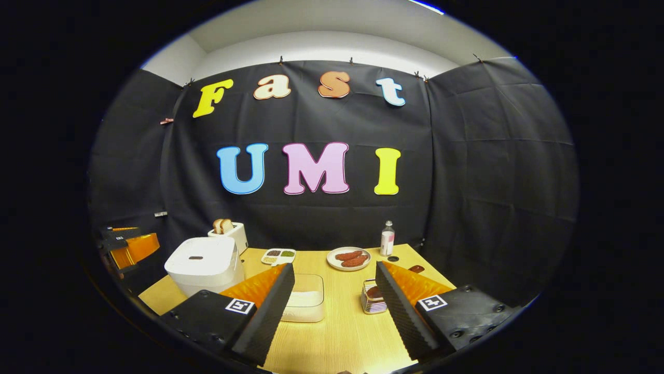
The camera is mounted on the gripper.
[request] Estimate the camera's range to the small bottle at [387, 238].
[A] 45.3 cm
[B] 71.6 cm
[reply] B
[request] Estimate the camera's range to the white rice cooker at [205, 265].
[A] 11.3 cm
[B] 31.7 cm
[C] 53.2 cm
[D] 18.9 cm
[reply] B
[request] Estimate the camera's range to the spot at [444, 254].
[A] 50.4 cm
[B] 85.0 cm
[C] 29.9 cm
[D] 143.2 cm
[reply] B
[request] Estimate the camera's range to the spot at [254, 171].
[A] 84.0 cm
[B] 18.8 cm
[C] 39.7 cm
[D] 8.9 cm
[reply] A
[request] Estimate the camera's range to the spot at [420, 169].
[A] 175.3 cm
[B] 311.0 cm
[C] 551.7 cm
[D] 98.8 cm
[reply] D
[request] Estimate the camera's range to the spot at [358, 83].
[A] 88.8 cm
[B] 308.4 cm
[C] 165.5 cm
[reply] A
